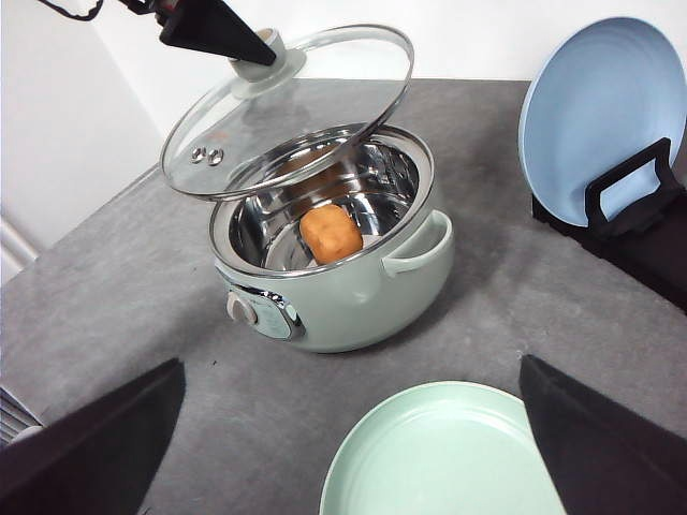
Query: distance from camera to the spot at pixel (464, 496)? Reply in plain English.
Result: 375mm.
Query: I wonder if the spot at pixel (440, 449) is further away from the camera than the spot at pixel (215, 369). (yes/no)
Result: No.
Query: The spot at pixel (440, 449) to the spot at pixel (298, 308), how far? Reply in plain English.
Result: approx 169mm
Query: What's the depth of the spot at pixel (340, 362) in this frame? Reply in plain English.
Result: Roughly 502mm.
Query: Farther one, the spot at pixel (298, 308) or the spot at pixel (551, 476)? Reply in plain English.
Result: The spot at pixel (298, 308) is deeper.
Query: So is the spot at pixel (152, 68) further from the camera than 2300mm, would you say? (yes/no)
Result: No.
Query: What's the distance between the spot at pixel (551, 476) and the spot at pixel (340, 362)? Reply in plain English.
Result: Roughly 411mm.
